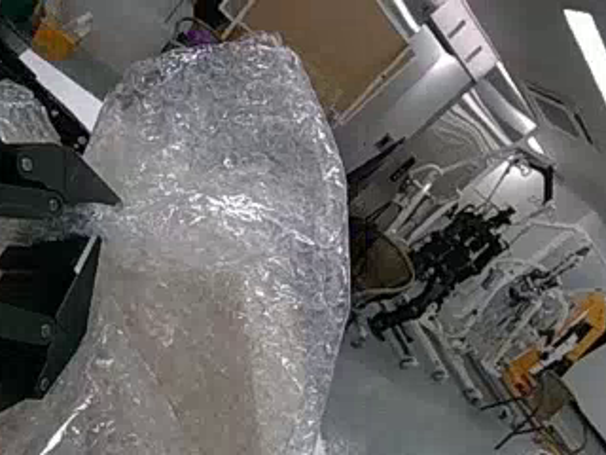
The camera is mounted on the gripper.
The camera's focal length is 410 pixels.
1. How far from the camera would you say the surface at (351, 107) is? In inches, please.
About 144.2 in from the camera.
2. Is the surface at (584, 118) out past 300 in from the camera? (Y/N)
N
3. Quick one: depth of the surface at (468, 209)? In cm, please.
295.7 cm.
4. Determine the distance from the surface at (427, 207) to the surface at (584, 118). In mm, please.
Around 2055 mm.
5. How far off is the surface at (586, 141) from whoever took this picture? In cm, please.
About 468.4 cm from the camera.
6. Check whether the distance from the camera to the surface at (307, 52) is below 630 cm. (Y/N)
Y
